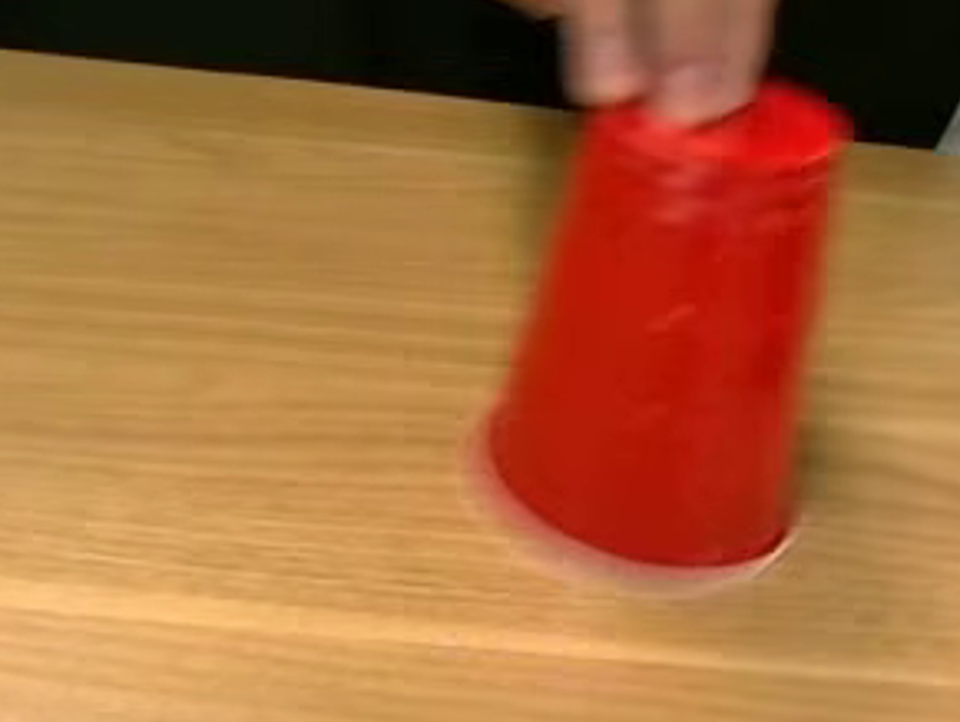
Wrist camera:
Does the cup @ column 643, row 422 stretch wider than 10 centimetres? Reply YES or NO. NO.
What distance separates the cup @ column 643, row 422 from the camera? It's roughly 12.7 inches from the lens.
